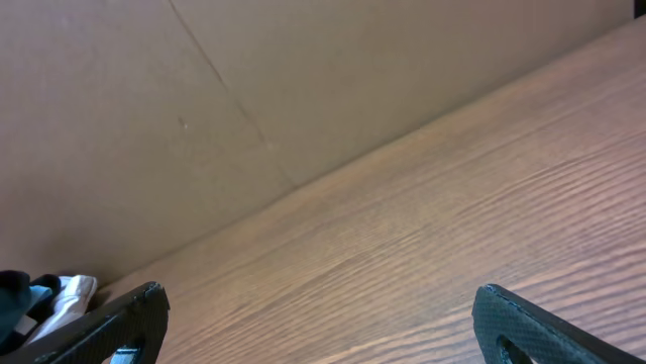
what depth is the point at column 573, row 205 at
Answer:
Approximately 31.0 centimetres.
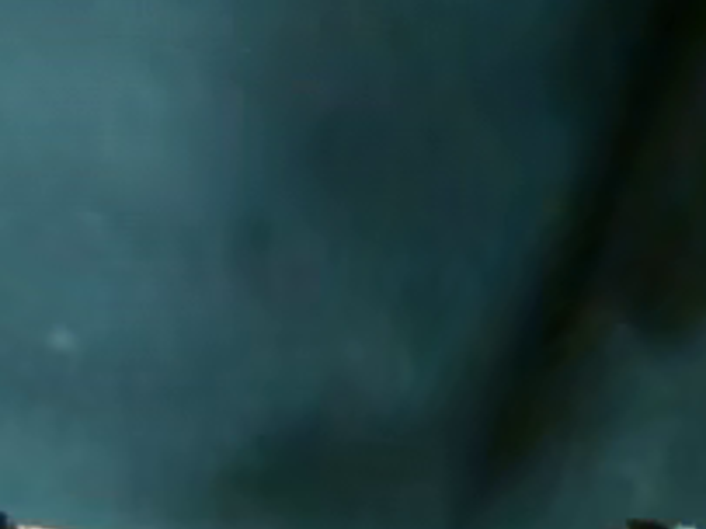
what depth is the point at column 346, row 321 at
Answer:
Approximately 16.4 centimetres.
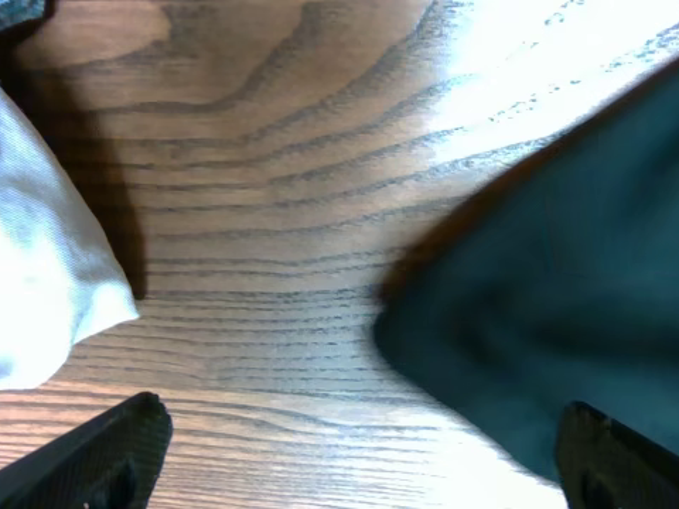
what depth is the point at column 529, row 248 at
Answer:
Approximately 12.8 centimetres.
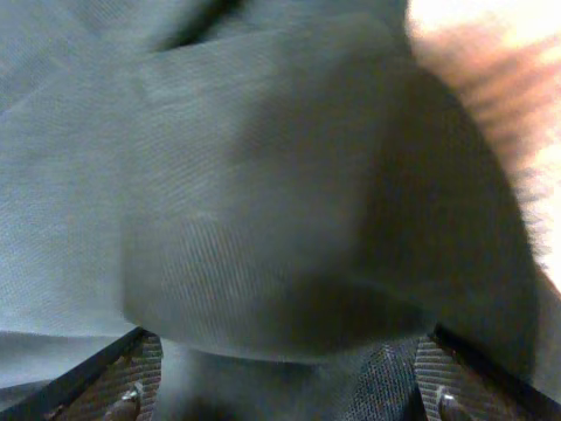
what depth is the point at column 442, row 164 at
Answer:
Approximately 8.2 centimetres.
